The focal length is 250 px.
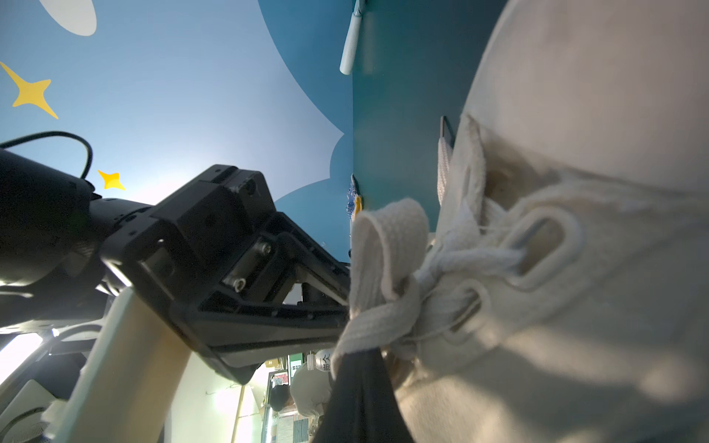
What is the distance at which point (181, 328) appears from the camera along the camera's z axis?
0.353 feet

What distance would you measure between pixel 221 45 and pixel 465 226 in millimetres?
661

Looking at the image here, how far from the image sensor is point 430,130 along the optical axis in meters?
0.214

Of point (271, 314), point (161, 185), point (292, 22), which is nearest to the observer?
point (271, 314)

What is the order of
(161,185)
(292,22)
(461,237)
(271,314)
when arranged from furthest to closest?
(161,185) > (292,22) > (271,314) > (461,237)

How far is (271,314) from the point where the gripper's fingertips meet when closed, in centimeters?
3.7

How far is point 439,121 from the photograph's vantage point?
0.197m

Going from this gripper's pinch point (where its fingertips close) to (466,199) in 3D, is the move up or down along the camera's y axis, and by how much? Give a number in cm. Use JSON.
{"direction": "up", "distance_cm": 5.1}

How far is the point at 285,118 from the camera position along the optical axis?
2.072 feet

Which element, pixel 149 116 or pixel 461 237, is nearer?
pixel 461 237

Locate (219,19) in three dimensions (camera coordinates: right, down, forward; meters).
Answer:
(-0.291, -0.360, 0.521)

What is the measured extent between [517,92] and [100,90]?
833 millimetres

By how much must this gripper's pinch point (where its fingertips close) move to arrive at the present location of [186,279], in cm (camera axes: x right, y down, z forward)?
(-7.5, -1.9, 1.5)

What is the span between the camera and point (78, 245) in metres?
0.130

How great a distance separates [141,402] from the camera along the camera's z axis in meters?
0.102

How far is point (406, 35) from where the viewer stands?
24.6cm

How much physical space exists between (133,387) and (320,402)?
0.292 feet

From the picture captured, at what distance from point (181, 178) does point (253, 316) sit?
74.0 centimetres

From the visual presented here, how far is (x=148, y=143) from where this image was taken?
629mm

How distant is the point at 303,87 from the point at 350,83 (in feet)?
0.374

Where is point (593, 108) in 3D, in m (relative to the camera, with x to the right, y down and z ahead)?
(0.044, -0.016, 0.046)

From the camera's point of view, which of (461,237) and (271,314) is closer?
(461,237)

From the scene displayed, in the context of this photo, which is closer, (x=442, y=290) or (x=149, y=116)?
(x=442, y=290)

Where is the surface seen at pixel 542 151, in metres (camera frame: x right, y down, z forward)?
(0.041, -0.011, 0.056)

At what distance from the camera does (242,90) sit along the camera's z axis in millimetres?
591

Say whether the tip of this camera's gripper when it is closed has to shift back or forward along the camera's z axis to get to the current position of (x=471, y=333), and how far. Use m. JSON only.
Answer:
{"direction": "back", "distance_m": 0.022}

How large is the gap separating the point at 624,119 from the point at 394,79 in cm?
27.8
